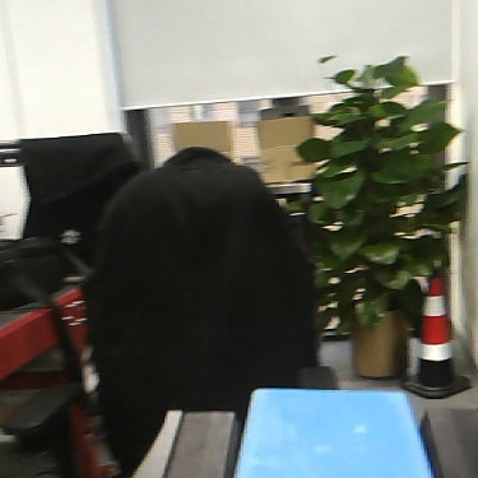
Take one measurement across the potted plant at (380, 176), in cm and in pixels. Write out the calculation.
Actual size ≈ 121.7 cm
Edges: (357, 320), (400, 57)
Size in the image = √((400 - 357)² + (320 - 57)²) = 266 px
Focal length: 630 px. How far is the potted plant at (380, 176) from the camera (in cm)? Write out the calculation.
Depth = focal length · actual size / size in the image = 630 · 121.7 / 266 = 288.2 cm
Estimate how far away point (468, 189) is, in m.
2.810
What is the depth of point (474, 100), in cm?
265.2
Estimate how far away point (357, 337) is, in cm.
292.9
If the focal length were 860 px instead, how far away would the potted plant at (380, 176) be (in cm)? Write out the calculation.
Depth = focal length · actual size / size in the image = 860 · 121.7 / 266 = 393.5 cm
